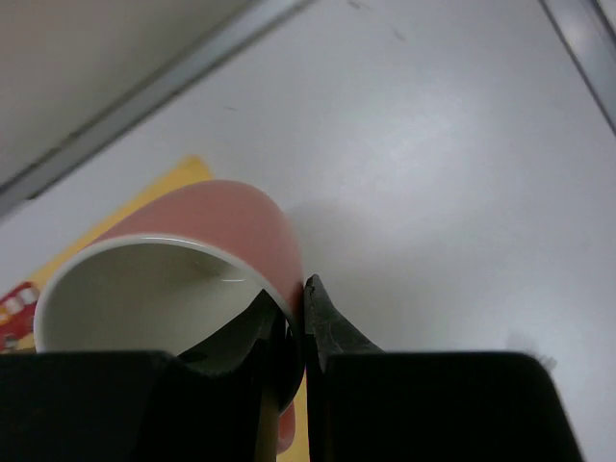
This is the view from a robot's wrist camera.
The vector from point (15, 259) to the cup at pixel (212, 231) has a length of 41.3cm.
The estimated distance from point (590, 194) to point (295, 106) is 23.6cm.
Measured point to point, point (568, 219) and point (181, 347) are 28.0cm apart.
The distance of point (526, 78) from point (404, 232) is about 14.4cm.
When the cup at pixel (212, 231) and point (295, 106) are compared by distance to the camera, the closer is the cup at pixel (212, 231).
Comparing point (15, 259) and point (526, 78), the more distant object is point (15, 259).
